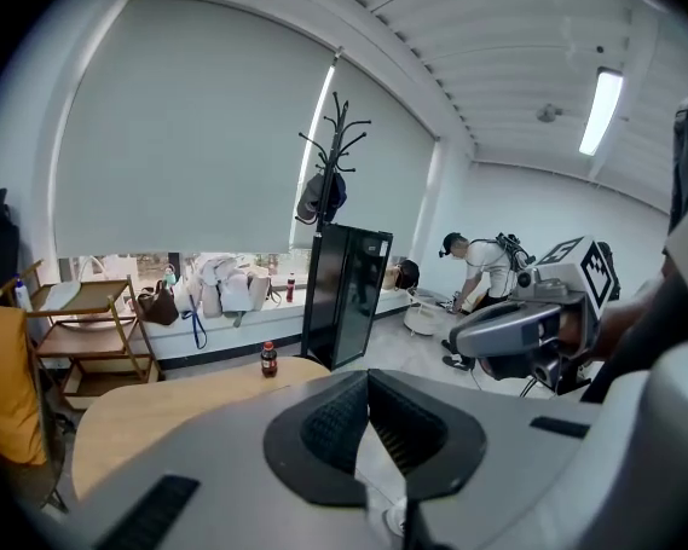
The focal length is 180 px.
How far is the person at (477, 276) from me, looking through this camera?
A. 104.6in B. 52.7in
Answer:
B
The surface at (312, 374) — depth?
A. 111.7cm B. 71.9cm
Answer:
B
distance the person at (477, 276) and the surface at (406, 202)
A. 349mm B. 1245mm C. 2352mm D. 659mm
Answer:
B
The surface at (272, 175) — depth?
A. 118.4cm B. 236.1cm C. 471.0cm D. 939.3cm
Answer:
A
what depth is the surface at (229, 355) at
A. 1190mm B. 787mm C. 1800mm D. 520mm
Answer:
A
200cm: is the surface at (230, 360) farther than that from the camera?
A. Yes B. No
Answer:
B
